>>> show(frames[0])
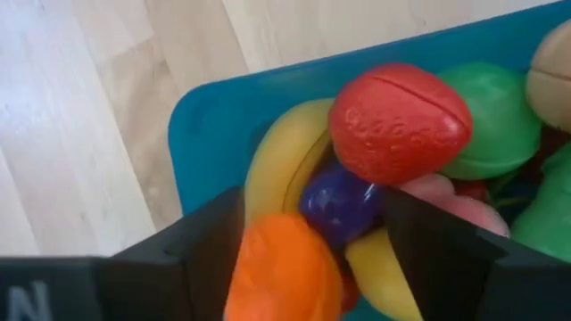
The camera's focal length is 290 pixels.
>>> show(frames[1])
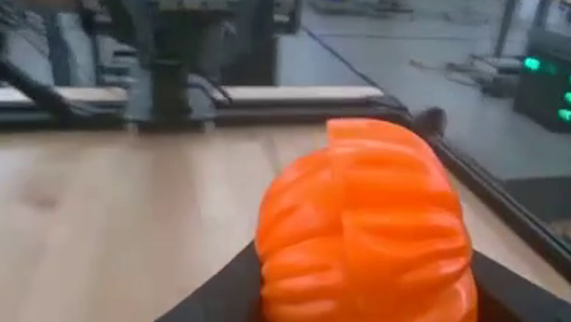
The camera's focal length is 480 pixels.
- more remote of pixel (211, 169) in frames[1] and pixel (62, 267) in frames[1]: pixel (211, 169) in frames[1]
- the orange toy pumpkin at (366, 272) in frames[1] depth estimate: 3.0 inches
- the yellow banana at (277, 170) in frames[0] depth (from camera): 4.2 inches
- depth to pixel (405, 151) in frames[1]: 3.6 inches
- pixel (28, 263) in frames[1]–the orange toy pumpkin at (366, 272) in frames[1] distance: 17.2 inches
